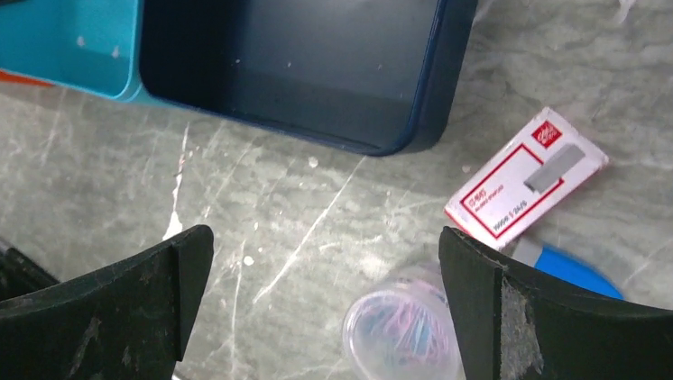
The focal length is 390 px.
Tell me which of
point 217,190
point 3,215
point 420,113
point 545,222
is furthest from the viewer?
point 3,215

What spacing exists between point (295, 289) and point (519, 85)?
7.59 inches

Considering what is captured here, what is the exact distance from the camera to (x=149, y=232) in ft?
1.131

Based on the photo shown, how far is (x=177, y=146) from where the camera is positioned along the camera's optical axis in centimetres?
31.7

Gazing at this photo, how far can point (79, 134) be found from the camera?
14.75 inches

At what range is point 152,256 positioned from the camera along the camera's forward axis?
0.107 m

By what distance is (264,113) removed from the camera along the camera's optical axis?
274 millimetres

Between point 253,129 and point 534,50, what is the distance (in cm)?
18.3

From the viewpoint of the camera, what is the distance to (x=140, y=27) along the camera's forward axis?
234mm

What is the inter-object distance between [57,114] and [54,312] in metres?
0.403

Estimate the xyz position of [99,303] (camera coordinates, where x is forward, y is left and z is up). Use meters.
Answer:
(0.080, 0.049, -0.024)

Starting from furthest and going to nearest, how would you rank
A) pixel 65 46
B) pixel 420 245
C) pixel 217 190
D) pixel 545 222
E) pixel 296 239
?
pixel 65 46
pixel 217 190
pixel 296 239
pixel 420 245
pixel 545 222

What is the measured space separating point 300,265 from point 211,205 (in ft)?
0.293

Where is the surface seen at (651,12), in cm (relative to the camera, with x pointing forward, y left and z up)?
(17.2, -14.2, 8.0)

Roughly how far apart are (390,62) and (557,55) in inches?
3.44

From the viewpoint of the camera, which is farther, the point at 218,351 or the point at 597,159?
the point at 218,351

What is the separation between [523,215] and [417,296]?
2.60 inches

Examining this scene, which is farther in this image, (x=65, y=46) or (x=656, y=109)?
(x=65, y=46)

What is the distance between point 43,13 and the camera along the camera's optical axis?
0.346m

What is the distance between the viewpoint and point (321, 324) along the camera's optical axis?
273 millimetres

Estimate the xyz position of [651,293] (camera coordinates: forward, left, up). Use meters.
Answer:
(0.184, -0.151, -0.049)

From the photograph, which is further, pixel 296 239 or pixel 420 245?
pixel 296 239

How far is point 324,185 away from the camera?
25.9 centimetres
